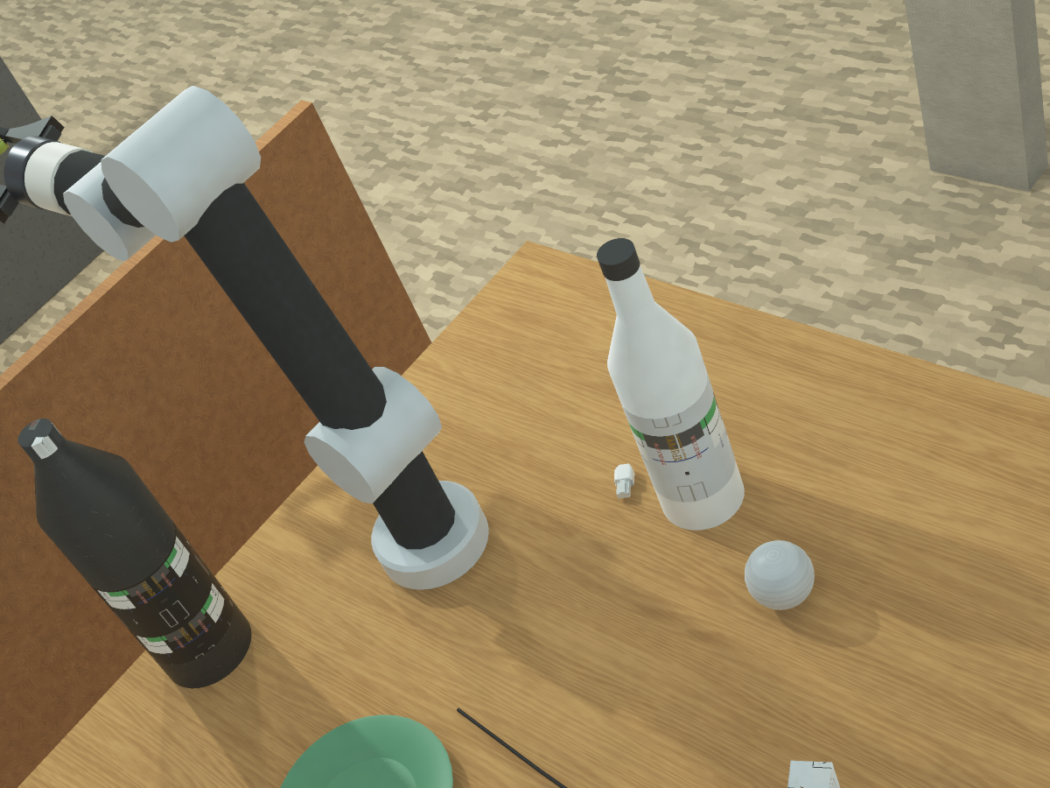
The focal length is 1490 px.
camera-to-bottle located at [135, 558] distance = 4 ft
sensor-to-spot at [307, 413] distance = 6 ft
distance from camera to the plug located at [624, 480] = 5 ft
